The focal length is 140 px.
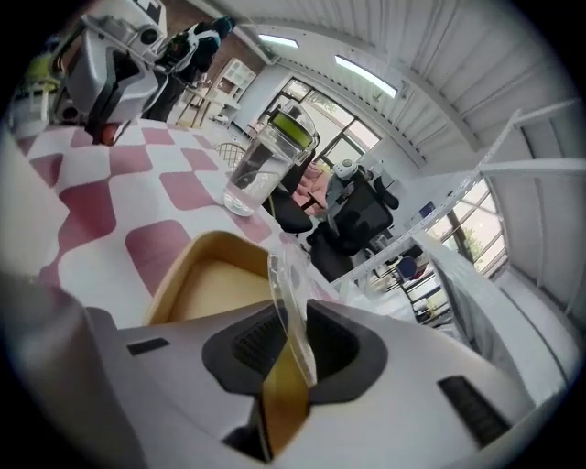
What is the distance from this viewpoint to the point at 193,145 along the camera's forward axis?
0.248m

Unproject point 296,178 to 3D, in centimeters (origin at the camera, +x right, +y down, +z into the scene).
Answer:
(0.8, -54.3, 132.6)

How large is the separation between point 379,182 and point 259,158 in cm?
122.0

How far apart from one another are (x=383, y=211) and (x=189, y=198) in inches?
51.70

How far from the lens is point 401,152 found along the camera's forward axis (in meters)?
2.625

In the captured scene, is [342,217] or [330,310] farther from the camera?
[342,217]

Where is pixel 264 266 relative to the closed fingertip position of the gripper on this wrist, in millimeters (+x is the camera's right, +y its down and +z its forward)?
(-28, -16, 43)

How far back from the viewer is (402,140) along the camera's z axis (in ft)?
8.133

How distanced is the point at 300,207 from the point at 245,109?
500.3 cm

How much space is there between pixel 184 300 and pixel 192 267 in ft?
0.101

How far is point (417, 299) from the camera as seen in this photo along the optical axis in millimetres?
3541

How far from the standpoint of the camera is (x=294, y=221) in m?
1.089

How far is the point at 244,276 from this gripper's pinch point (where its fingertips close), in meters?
0.063

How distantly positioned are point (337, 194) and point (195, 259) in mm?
3032

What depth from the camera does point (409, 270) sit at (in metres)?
2.404

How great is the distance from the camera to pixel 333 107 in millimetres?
3025

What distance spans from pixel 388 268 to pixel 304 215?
10.808 feet

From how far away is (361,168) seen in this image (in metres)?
2.399

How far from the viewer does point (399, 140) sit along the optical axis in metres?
2.505

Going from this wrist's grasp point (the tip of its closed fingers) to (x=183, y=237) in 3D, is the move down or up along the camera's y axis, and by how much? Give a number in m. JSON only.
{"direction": "up", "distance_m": 0.047}

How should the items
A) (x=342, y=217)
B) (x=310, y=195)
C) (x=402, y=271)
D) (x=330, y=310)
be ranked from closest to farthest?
(x=330, y=310) < (x=342, y=217) < (x=310, y=195) < (x=402, y=271)

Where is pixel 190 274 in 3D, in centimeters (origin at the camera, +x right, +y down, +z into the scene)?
(-9.5, 3.8, 10.6)

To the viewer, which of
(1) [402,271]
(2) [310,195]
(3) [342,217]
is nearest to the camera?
(3) [342,217]

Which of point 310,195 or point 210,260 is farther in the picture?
point 310,195

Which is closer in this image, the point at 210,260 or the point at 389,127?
the point at 210,260

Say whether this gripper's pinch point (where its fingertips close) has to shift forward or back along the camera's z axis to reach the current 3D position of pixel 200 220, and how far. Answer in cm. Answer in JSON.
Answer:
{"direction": "forward", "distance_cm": 5.3}

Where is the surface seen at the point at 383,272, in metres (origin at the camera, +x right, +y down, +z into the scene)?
(2.335, 1.061, 3.260)
